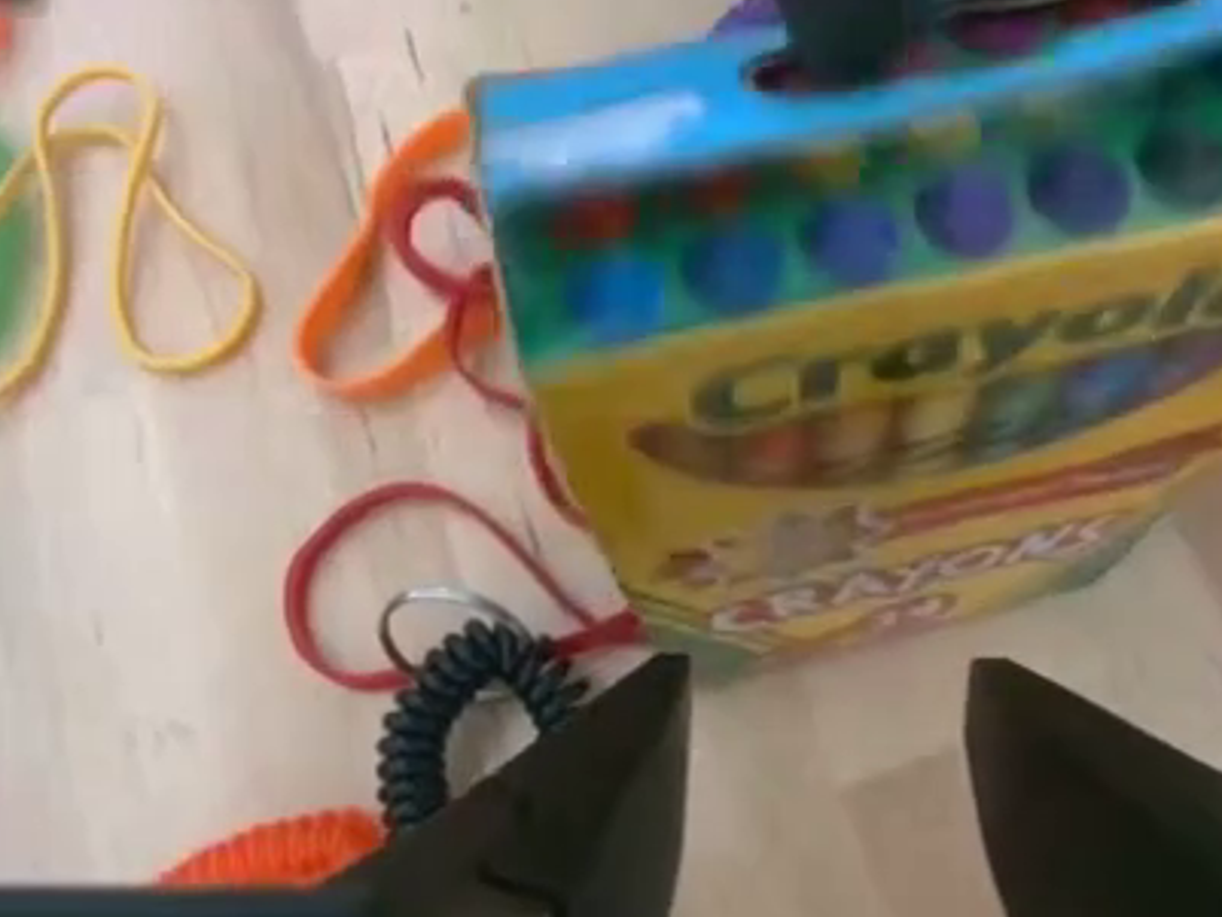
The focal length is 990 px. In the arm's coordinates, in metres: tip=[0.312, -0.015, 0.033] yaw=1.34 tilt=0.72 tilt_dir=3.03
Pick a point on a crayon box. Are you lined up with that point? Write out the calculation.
Crayon box: at (915, 309)
Going straight down, the gripper lands at: (855, 749)
Error right in the image ≈ 0.006 m
Error up in the image ≈ 0.016 m
Image right, in the arm's axes = (cos(yaw), sin(yaw)) = (cos(1.34), sin(1.34)) = (0.229, 0.973)
Image up, in the arm's axes = (-sin(yaw), cos(yaw)) = (-0.973, 0.229)
Move = error right × image right + error up × image up = 0.006 × (0.229, 0.973) + 0.016 × (-0.973, 0.229) = (-0.014, 0.010) m
Target = tip + move = (0.312, -0.015) + (-0.014, 0.010) = (0.298, -0.005) m
Distance to move = √((-0.014)² + 0.010²) = 0.017 m
Lined up (within 0.02 m)? 0.017 < 0.02, so yes
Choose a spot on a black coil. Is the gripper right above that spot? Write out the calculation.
Black coil: at (489, 656)
Going straight down, the gripper lands at: (855, 749)
Error right in the image ≈ -0.056 m
Error up in the image ≈ 0.014 m
Image right, in the arm's axes = (cos(yaw), sin(yaw)) = (cos(1.34), sin(1.34)) = (0.229, 0.973)
Image up, in the arm's axes = (-sin(yaw), cos(yaw)) = (-0.973, 0.229)
Move = error right × image right + error up × image up = -0.056 × (0.229, 0.973) + 0.014 × (-0.973, 0.229) = (-0.026, -0.051) m
Target = tip + move = (0.312, -0.015) + (-0.026, -0.051) = (0.286, -0.066) m
Distance to move = √((-0.026)² + (-0.051)²) = 0.057 m
Lined up (within 0.02 m)? 0.057 ≥ 0.02, so no
